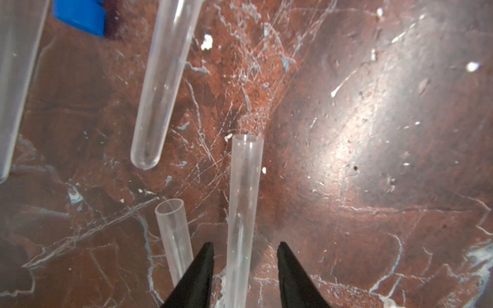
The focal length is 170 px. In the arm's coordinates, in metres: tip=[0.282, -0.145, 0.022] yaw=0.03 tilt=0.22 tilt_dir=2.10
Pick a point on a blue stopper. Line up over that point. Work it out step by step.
Blue stopper: pixel (81, 13)
Spot straight below the gripper: (248, 233)
Gap right in the image ≈ -0.066 m
Gap up in the image ≈ 0.106 m
Image right, in the arm's axes = (cos(yaw), sin(yaw)) = (cos(0.03), sin(0.03)) = (1.000, 0.030)
Image up, in the arm's axes = (-sin(yaw), cos(yaw)) = (-0.030, 1.000)
Move = gap right × image right + gap up × image up = -0.066 × (1.000, 0.030) + 0.106 × (-0.030, 1.000) = (-0.069, 0.104) m
Goal = tip + move = (0.282, -0.145) + (-0.069, 0.104) = (0.213, -0.041) m
Distance to move = √((-0.069)² + 0.104²) = 0.125 m
Already lined up (within 0.02 m)? 0.125 ≥ 0.02, so no
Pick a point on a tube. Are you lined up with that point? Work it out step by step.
Tube: pixel (177, 17)
Spot straight below the gripper: (248, 233)
Gap right in the image ≈ -0.031 m
Gap up in the image ≈ 0.107 m
Image right, in the arm's axes = (cos(yaw), sin(yaw)) = (cos(0.03), sin(0.03)) = (1.000, 0.030)
Image up, in the arm's axes = (-sin(yaw), cos(yaw)) = (-0.030, 1.000)
Move = gap right × image right + gap up × image up = -0.031 × (1.000, 0.030) + 0.107 × (-0.030, 1.000) = (-0.034, 0.106) m
Goal = tip + move = (0.282, -0.145) + (-0.034, 0.106) = (0.248, -0.039) m
Distance to move = √((-0.034)² + 0.106²) = 0.111 m
Lined up (within 0.02 m)? 0.111 ≥ 0.02, so no
